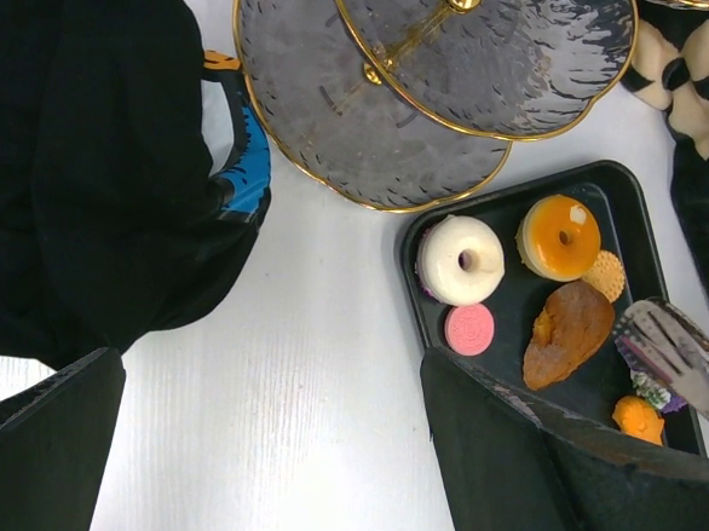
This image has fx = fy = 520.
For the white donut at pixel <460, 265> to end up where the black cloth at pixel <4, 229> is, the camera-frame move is 298 millimetres left, 14 millimetres up and 117 millimetres back.
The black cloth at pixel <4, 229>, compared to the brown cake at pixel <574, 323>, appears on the left side in the image.
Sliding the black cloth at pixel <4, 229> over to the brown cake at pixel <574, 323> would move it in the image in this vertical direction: down.
